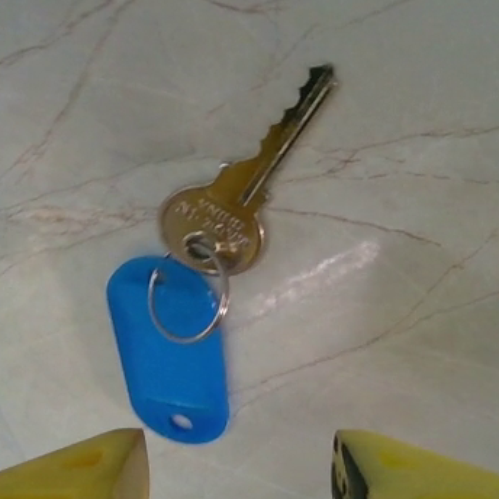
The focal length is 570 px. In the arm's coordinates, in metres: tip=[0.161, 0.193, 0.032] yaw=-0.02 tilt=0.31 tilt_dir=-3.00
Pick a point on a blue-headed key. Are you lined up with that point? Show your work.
Blue-headed key: pixel (167, 345)
Where the gripper would land: (271, 370)
Offset right in the image ≈ -0.020 m
Offset up in the image ≈ 0.005 m
Image right, in the arm's axes = (cos(yaw), sin(yaw)) = (cos(-0.02), sin(-0.02)) = (1.000, -0.020)
Image up, in the arm's axes = (-sin(yaw), cos(yaw)) = (0.020, 1.000)
Move = offset right × image right + offset up × image up = -0.020 × (1.000, -0.020) + 0.005 × (0.020, 1.000) = (-0.020, 0.005) m
New position = tip + move = (0.161, 0.193) + (-0.020, 0.005) = (0.141, 0.198) m
Distance to move = √((-0.020)² + 0.005²) = 0.021 m
Lined up (within 0.02 m)? 0.021 ≥ 0.02, so no
